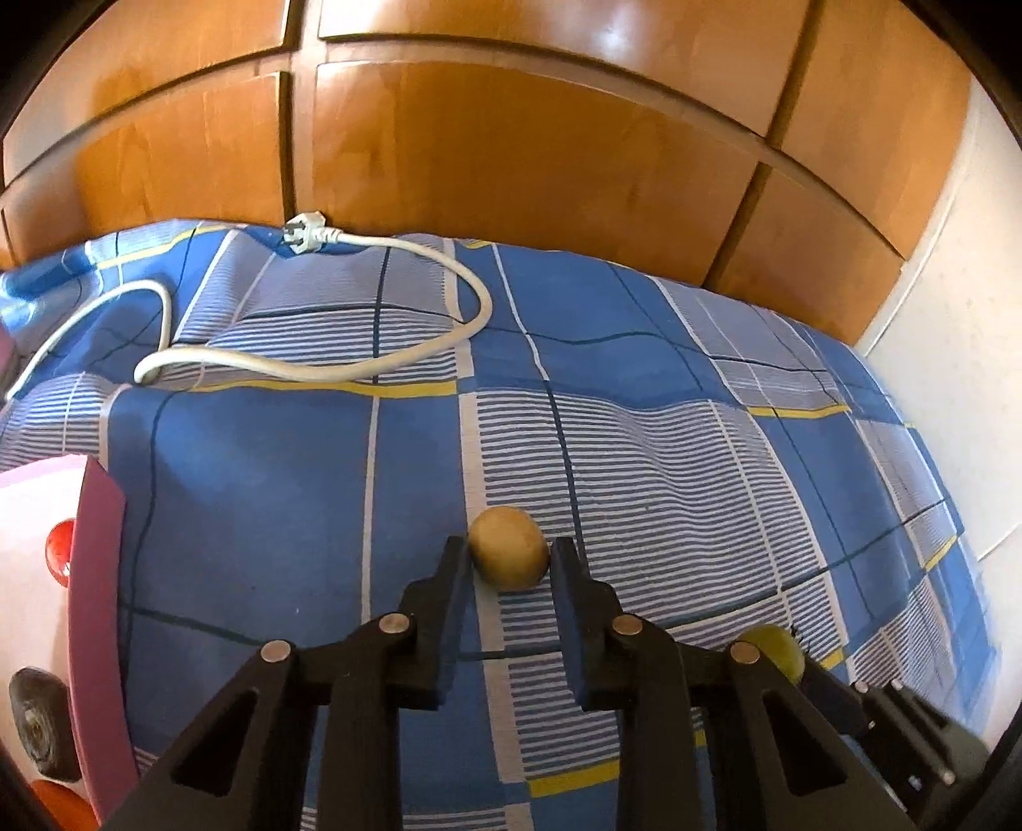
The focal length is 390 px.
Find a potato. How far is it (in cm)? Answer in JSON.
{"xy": [510, 547], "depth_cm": 11.1}
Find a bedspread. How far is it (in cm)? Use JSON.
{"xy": [639, 448], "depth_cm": 16.9}
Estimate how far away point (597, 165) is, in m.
0.24
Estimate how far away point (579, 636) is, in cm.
7.5
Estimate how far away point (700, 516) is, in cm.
15.2
